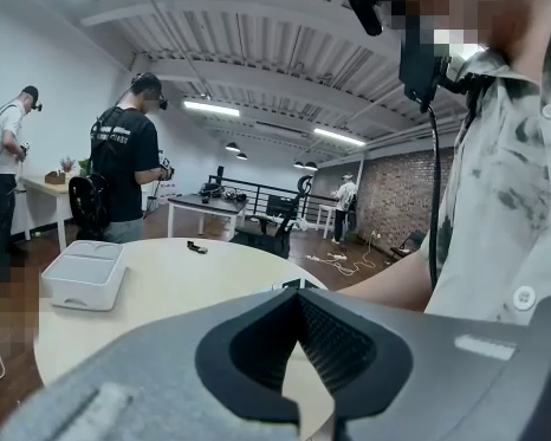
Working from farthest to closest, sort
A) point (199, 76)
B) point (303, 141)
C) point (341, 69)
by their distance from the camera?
1. point (303, 141)
2. point (199, 76)
3. point (341, 69)

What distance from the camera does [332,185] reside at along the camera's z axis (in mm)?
4861

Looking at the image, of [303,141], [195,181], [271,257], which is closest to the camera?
[271,257]

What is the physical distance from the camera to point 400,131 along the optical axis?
267.1cm

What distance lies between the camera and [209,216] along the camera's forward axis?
4028mm

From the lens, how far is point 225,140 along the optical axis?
486.2 centimetres

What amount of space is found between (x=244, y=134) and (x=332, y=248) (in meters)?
3.905

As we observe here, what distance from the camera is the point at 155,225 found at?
2.814 metres

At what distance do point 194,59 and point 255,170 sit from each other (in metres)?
3.211

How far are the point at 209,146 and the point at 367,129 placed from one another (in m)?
4.989

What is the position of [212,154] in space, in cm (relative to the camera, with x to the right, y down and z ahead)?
(-219.9, -223.3, 574.5)

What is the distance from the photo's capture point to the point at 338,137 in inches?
137.08

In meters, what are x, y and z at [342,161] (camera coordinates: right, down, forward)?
(1.913, -1.695, 4.728)

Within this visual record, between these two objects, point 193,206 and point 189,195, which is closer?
point 193,206

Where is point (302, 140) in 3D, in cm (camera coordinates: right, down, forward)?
(73.2, -227.5, 469.3)

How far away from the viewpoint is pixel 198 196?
2206 millimetres

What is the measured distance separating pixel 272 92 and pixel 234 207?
2.060 meters

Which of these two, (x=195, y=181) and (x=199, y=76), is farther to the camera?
(x=195, y=181)

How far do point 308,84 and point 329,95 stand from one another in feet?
1.350

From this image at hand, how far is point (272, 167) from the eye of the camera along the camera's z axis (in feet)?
16.496

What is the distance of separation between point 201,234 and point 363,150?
4.633m

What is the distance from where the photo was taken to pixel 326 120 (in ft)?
13.204

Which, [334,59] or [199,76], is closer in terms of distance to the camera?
[334,59]
